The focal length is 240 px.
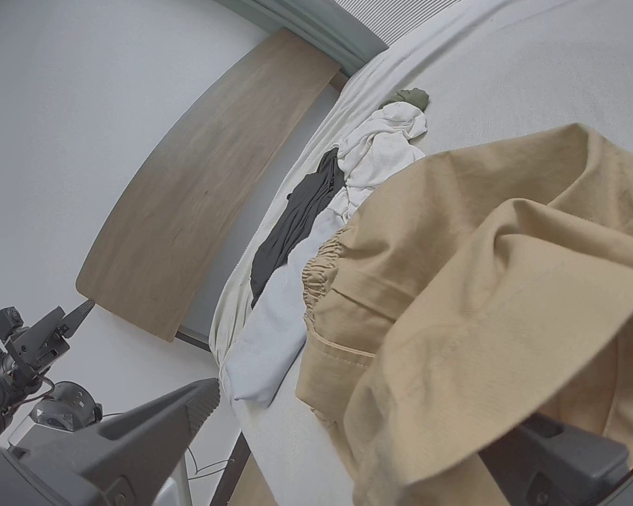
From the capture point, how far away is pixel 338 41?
954 mm

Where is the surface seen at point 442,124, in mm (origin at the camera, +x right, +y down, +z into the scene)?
(172, -180, 282)

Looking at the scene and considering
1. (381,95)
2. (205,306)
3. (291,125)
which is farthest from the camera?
(291,125)

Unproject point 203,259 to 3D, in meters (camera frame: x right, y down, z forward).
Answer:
(-0.387, 0.021, 0.782)

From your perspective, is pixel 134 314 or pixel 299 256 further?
pixel 134 314

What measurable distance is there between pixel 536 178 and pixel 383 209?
0.097 meters

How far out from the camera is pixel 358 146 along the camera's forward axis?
34.6 cm

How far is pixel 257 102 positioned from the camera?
904 millimetres

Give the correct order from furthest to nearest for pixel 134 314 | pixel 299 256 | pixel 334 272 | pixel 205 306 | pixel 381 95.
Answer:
pixel 205 306 → pixel 134 314 → pixel 381 95 → pixel 299 256 → pixel 334 272

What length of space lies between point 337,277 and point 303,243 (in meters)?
0.254

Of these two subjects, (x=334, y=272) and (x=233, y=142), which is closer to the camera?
(x=334, y=272)

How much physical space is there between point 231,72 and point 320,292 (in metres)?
1.119

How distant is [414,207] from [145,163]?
0.921 meters

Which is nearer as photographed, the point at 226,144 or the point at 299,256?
the point at 299,256

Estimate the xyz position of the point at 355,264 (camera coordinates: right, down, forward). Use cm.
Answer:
(2.4, 0.7, 14.7)

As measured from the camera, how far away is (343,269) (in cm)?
14.4

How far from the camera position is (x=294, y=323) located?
31.2 cm

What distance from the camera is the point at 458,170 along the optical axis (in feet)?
0.498

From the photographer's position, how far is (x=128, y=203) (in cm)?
68.7

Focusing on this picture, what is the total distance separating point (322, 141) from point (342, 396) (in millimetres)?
786

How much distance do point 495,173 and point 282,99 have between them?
107.1cm

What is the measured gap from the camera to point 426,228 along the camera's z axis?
0.140m

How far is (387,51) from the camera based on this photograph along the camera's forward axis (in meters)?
0.849
